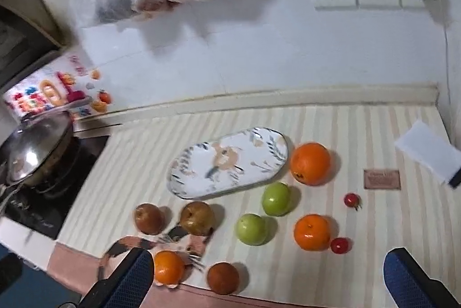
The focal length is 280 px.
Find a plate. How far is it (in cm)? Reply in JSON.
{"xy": [246, 158], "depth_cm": 62.1}
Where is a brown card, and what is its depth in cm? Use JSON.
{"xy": [374, 178], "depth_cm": 52.1}
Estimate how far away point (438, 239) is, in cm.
41.1
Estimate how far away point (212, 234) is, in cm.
52.6
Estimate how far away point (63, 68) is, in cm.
71.0
